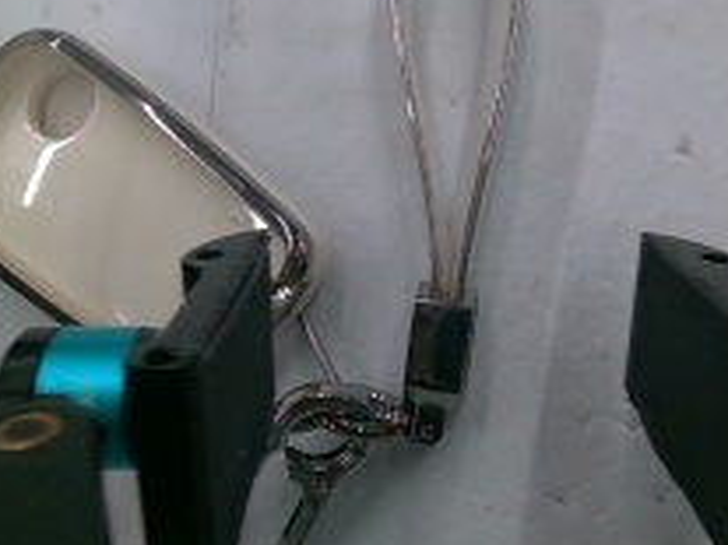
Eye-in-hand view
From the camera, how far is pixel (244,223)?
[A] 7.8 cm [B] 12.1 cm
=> B
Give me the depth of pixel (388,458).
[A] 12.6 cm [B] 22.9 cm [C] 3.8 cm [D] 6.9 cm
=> A
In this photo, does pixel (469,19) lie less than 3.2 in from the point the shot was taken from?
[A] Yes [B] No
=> B
